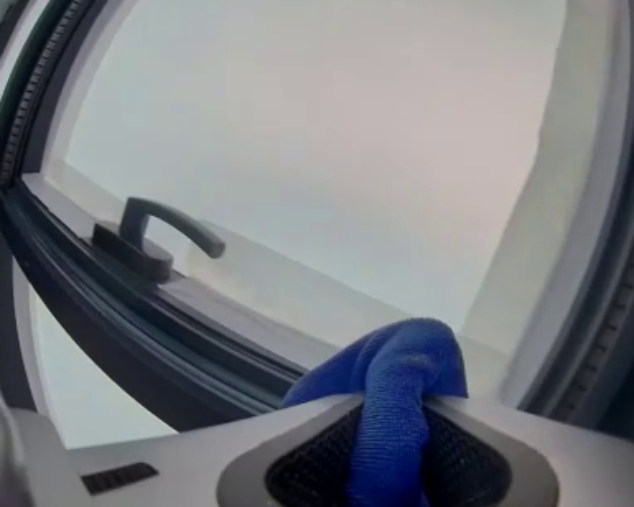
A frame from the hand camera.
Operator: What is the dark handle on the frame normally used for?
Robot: Opening and closing the window
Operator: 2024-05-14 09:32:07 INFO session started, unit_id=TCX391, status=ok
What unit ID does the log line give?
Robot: TCX391
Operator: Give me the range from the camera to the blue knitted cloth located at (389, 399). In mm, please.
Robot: 83mm
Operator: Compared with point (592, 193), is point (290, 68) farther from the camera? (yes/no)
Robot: yes
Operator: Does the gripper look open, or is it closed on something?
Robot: The gripper looks closed on a piece of blue fabric.
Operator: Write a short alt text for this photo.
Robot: A gripper holds a blue cloth in front of a window with a dark handle.
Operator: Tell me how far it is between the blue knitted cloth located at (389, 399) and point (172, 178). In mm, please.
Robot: 281mm
